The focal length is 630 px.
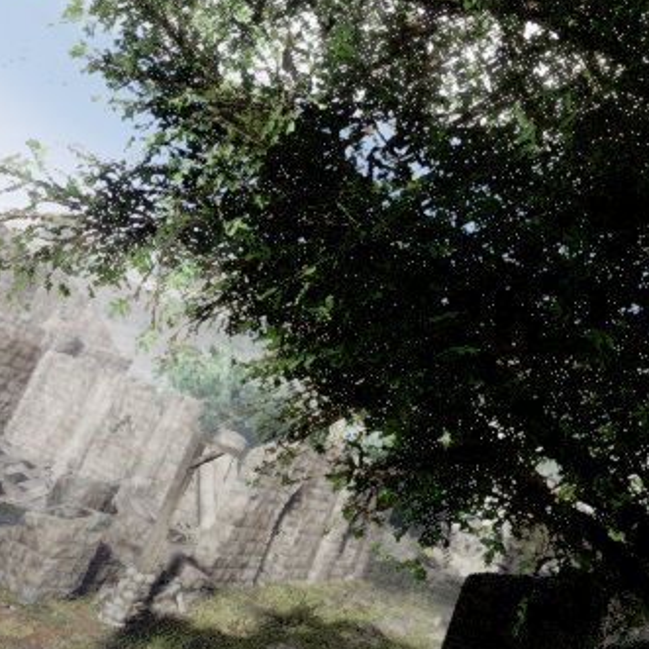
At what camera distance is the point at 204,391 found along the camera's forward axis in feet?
171

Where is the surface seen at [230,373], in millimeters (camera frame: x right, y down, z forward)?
(-7222, 4223, 53603)

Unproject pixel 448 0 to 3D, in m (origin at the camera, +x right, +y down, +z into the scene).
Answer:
(1.11, -2.78, 5.45)

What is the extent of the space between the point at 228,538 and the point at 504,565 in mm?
27370

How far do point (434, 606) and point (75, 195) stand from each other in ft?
95.0

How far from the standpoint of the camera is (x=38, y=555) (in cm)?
1550

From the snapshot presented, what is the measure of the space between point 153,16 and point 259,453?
19601 millimetres

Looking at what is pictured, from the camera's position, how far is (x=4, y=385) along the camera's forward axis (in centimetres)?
1898

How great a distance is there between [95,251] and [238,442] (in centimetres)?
3284

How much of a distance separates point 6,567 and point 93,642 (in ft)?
10.1

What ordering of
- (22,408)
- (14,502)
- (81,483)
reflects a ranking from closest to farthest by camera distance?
(81,483) → (14,502) → (22,408)

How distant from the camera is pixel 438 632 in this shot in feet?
81.8

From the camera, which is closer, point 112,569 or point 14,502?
point 112,569

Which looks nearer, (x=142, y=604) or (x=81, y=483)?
(x=142, y=604)

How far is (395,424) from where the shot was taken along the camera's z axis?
7.16ft

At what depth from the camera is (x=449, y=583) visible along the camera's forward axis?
43.8 meters

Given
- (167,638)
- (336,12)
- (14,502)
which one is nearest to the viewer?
(336,12)

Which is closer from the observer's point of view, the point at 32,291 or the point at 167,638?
the point at 167,638

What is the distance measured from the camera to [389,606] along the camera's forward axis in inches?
1086

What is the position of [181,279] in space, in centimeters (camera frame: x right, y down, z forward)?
(-58, -18, 285)

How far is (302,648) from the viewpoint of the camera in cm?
1728

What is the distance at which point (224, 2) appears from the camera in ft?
14.5

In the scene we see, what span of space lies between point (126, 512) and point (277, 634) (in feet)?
22.5
